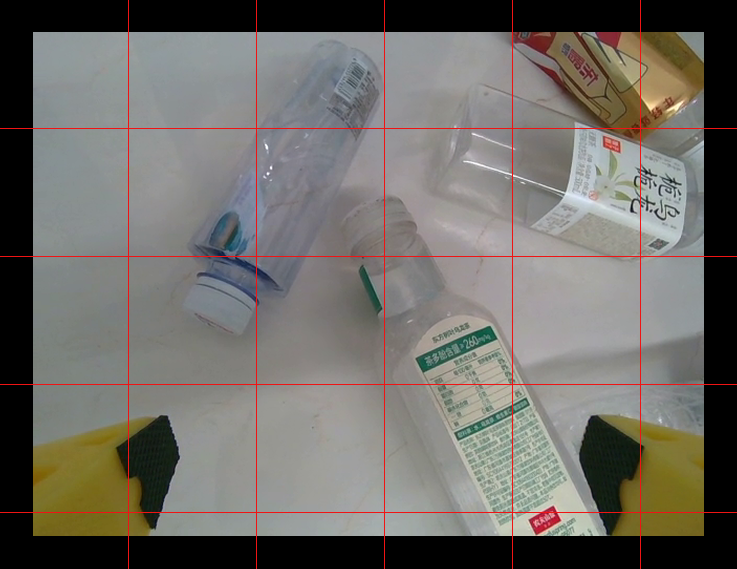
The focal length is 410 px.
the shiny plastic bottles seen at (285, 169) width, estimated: 53 mm
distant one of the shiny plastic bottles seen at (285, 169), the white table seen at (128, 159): the white table
